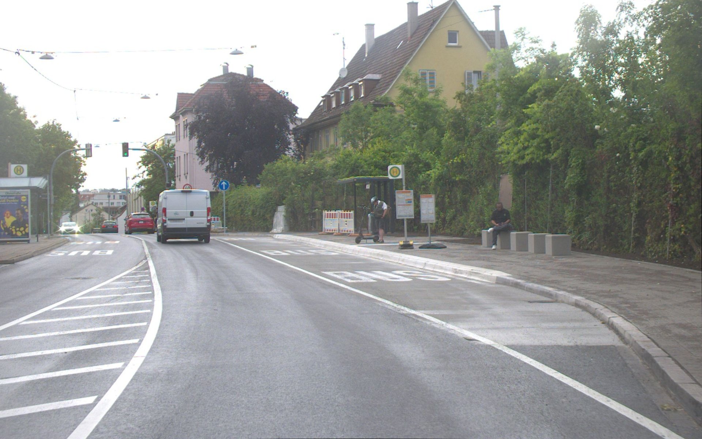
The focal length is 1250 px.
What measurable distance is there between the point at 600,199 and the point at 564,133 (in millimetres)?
2051

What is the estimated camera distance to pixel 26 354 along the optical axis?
12745 millimetres

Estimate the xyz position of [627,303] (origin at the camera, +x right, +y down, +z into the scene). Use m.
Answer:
(3.86, 1.22, 17.31)

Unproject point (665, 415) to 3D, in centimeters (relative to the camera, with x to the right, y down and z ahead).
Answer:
(222, 139, 878)

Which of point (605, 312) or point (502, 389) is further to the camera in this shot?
point (605, 312)

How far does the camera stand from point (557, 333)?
576 inches

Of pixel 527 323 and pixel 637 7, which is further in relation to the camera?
pixel 637 7

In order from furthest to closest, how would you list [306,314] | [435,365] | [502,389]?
[306,314]
[435,365]
[502,389]

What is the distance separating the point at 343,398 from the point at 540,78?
3088 centimetres

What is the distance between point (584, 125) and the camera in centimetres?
3332

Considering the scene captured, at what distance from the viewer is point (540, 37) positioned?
39319mm

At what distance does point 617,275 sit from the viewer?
23224mm

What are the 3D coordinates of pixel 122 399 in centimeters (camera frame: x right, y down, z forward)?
(-177, 143, 979)

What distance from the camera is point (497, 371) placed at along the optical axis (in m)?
11.3

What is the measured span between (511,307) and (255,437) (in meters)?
11.0

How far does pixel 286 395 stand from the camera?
992 centimetres

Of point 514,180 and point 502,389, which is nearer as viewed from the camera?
point 502,389

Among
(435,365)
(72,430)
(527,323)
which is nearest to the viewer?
(72,430)

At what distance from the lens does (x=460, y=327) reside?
50.5 feet

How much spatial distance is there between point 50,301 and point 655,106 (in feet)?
52.0

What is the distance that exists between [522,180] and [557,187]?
3.53 m

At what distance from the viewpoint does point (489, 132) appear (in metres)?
45.3

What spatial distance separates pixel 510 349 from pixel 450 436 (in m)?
5.05
